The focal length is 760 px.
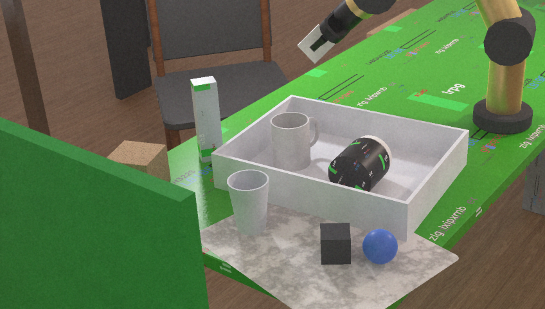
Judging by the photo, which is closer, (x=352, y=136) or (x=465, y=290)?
(x=352, y=136)

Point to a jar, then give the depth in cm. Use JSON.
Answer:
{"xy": [361, 163], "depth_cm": 135.4}

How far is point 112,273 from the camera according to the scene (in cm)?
81.2

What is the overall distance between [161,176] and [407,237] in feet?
1.614

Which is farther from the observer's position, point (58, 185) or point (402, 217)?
point (402, 217)

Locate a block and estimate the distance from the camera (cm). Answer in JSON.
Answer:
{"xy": [310, 42], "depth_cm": 170.2}

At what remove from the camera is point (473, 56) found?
1993 millimetres

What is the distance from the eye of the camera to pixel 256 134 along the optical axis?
5.088 feet

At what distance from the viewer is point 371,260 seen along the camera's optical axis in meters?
1.210

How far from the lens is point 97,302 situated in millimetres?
861

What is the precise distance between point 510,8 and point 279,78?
3.732ft

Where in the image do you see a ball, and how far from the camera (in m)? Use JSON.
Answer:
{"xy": [380, 246], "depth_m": 1.194}

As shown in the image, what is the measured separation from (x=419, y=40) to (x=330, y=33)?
592 mm

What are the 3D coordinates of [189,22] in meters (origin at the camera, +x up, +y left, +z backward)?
(0.449, 0.283, -2.572)

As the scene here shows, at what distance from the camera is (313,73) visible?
6.419 ft

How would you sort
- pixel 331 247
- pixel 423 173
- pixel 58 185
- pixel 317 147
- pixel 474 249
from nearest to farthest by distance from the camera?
pixel 58 185
pixel 331 247
pixel 423 173
pixel 317 147
pixel 474 249

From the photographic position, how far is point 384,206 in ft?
4.168

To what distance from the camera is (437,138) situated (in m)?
1.500

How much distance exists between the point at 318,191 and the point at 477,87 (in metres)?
0.677

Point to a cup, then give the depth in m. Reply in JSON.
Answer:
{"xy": [249, 200], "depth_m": 1.277}

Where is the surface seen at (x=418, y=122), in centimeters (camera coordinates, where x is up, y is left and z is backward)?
(6.3, -29.1, -150.7)
